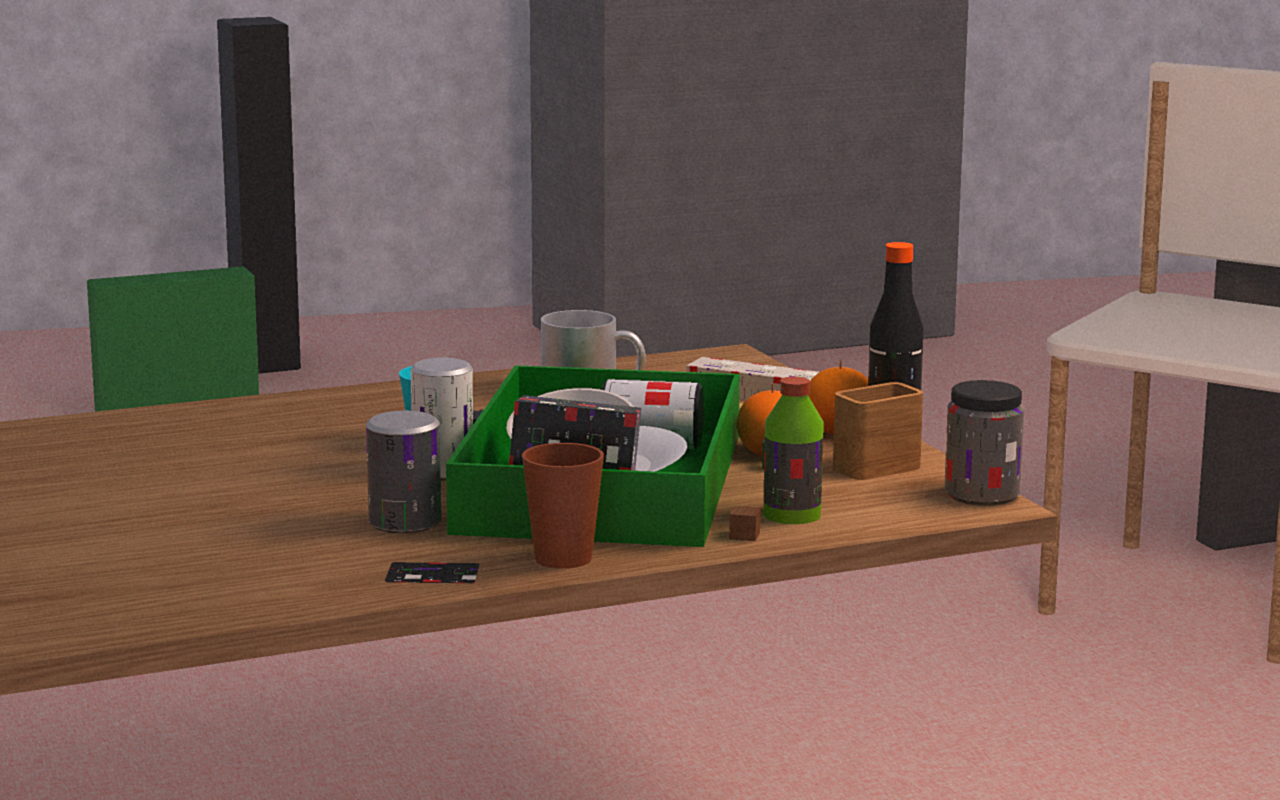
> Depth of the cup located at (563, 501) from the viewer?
roughly 7.4 ft
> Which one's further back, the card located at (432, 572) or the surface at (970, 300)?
the surface at (970, 300)
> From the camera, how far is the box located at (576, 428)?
roughly 7.8 ft
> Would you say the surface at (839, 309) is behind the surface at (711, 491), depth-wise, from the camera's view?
yes
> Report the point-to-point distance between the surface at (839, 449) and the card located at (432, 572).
roughly 1.7 ft
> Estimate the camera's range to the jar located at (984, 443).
roughly 8.0 ft
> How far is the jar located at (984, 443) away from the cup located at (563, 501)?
roughly 1.6 ft
